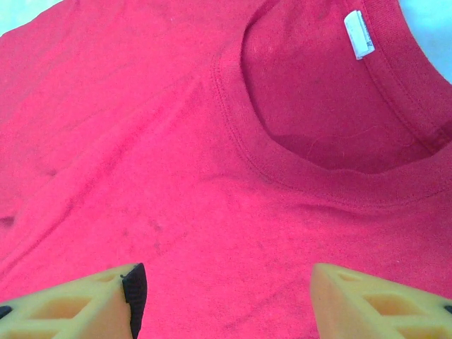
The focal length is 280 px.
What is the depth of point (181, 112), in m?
0.214
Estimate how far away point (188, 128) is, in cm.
20.8
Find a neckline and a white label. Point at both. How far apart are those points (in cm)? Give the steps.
Neckline: at (283, 169), depth ~ 17.6 cm
White label: at (358, 33), depth ~ 17.0 cm
Difference in the image plane ~ 9.6 cm
Depth difference = 17.6 - 17.0 = 0.6 cm
Distance = sqrt(difference in the image plane**2 + depth difference**2) = sqrt(9.6**2 + 0.6**2) = 9.6 cm
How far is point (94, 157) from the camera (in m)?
0.241
